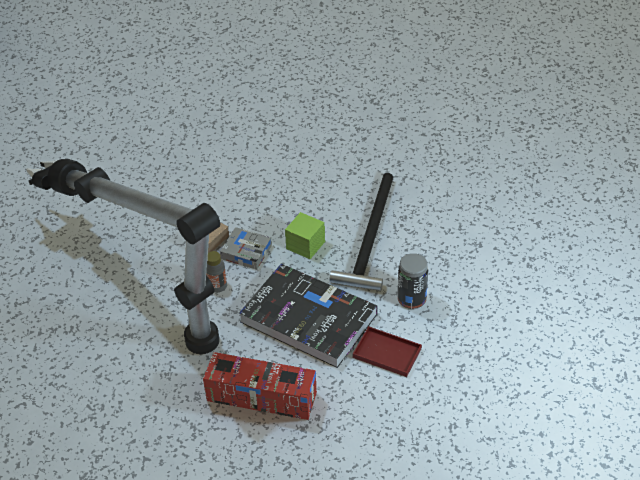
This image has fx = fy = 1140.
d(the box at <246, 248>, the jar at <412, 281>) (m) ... 0.39
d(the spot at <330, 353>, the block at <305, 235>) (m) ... 0.30
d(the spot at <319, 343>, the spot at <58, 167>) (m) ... 0.66
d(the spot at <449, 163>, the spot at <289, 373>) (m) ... 0.75
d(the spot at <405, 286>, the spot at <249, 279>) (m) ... 0.35
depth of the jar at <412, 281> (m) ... 2.29
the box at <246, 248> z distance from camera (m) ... 2.46
